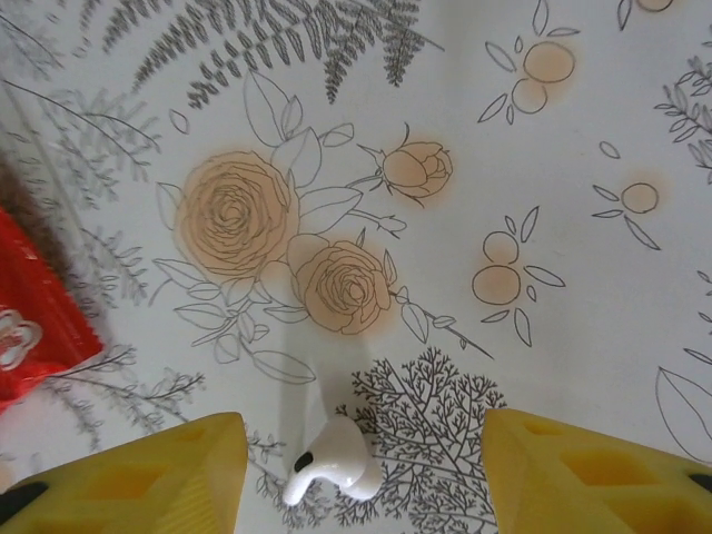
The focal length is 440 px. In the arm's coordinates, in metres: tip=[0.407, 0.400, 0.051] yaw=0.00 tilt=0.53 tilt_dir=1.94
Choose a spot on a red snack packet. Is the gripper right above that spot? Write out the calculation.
Red snack packet: pixel (48, 336)
Where the gripper would land: (386, 396)
Error right in the picture ≈ -0.103 m
Error up in the picture ≈ 0.018 m
Picture right, in the arm's axes = (cos(yaw), sin(yaw)) = (cos(0.00), sin(0.00)) = (1.000, 0.000)
Picture up, in the arm's axes = (-sin(yaw), cos(yaw)) = (0.000, 1.000)
Move = error right * picture right + error up * picture up = -0.103 * (1.000, 0.000) + 0.018 * (0.000, 1.000) = (-0.103, 0.018) m
Target = tip + move = (0.407, 0.400) + (-0.103, 0.018) = (0.304, 0.418) m
Length of the move = sqrt((-0.103)^2 + 0.018^2) = 0.105 m
Lined up (within 0.02 m)? 0.105 >= 0.02, so no
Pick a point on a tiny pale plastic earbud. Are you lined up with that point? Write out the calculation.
Tiny pale plastic earbud: pixel (337, 456)
Where the gripper would land: (386, 396)
Error right in the picture ≈ -0.011 m
Error up in the picture ≈ -0.013 m
Picture right, in the arm's axes = (cos(yaw), sin(yaw)) = (cos(0.00), sin(0.00)) = (1.000, 0.000)
Picture up, in the arm's axes = (-sin(yaw), cos(yaw)) = (0.000, 1.000)
Move = error right * picture right + error up * picture up = -0.011 * (1.000, 0.000) + (-0.013) * (0.000, 1.000) = (-0.011, -0.013) m
Target = tip + move = (0.407, 0.400) + (-0.011, -0.013) = (0.396, 0.387) m
Length of the move = sqrt((-0.011)^2 + (-0.013)^2) = 0.017 m
Lined up (within 0.02 m)? 0.017 < 0.02, so yes
